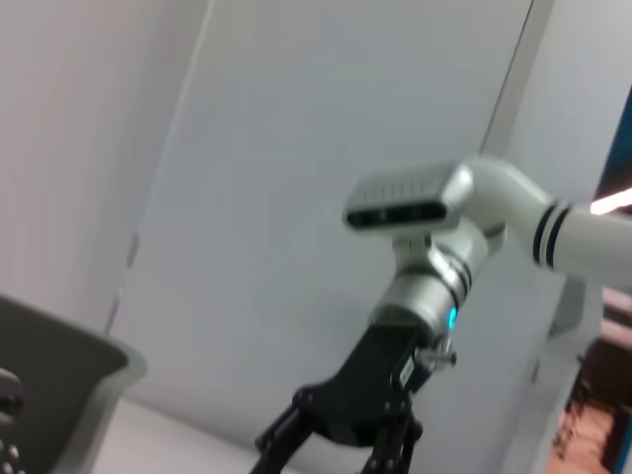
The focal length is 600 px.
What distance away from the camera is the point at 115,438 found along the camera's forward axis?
0.68 m

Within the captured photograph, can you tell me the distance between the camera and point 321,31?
814 millimetres

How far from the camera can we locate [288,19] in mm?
816

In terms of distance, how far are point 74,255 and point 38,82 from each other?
0.23 meters

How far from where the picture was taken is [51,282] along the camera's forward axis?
0.71 meters

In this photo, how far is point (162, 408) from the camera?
0.80m

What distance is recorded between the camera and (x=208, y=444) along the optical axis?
2.489 ft

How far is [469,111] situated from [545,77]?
129 millimetres

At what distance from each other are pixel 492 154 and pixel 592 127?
0.632 ft

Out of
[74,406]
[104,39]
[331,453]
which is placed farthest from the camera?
[331,453]

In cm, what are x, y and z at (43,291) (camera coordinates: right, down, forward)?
(-30.6, 5.8, 69.9)

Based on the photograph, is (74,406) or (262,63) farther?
(262,63)

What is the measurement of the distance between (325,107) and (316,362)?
0.34 metres

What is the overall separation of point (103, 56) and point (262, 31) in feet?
0.77

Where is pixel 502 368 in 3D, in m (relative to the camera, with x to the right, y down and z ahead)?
(0.274, 0.182, 0.864)

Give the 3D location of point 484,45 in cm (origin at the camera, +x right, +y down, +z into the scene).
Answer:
(23.1, -25.9, 80.3)

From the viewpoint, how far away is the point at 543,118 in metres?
0.84

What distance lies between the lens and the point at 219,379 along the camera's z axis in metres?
0.80

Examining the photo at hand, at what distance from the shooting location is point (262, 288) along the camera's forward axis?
801 millimetres

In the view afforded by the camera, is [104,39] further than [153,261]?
No

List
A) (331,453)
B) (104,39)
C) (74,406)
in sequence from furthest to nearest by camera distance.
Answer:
(331,453) > (104,39) > (74,406)

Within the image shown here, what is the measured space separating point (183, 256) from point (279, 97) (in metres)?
0.25

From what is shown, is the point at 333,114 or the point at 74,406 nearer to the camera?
the point at 74,406
